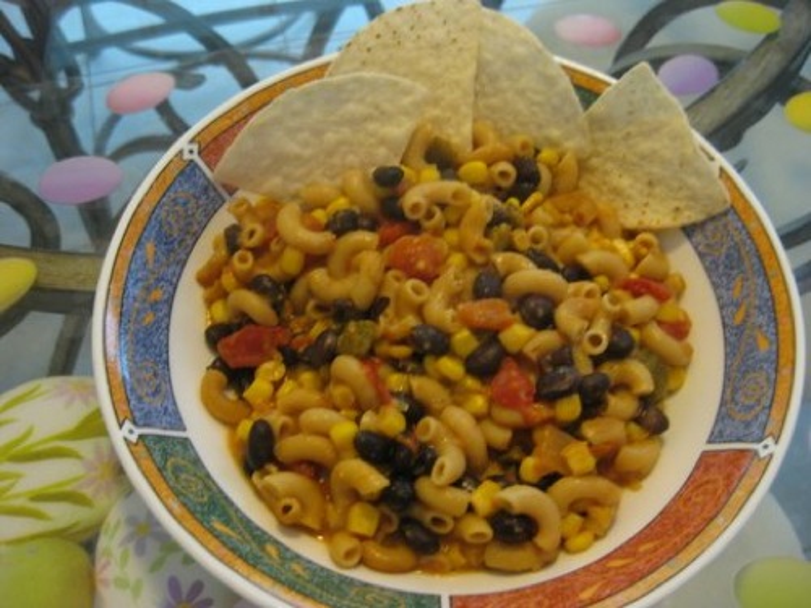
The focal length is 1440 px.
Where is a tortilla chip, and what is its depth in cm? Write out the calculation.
Location: (323, 133)
Endpoints: (214, 175), (427, 94)
Span in pixels = sqrt((427 - 214)^2 + (175 - 94)^2) = 228 px
Real span: about 7.1 cm
Distance = focal length * real span / span in pixels = 1440 * 7.1 / 228 = 44.8 cm
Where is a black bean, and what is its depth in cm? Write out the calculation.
Location: (513, 527)
Endpoints: (490, 522), (537, 532)
Span in pixels = sqrt((537 - 490)^2 + (532 - 522)^2) = 48 px
Real span: about 1.3 cm
Distance = focal length * real span / span in pixels = 1440 * 1.3 / 48 = 39.0 cm
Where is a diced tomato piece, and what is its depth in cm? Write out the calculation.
Location: (252, 346)
Endpoints: (219, 355), (289, 333)
Span in pixels = sqrt((289 - 219)^2 + (355 - 333)^2) = 73 px
Real span: about 2.2 cm
Distance = focal length * real span / span in pixels = 1440 * 2.2 / 73 = 43.4 cm
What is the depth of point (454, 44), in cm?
46.3
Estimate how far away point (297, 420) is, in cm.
41.7
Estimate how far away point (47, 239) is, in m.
0.514
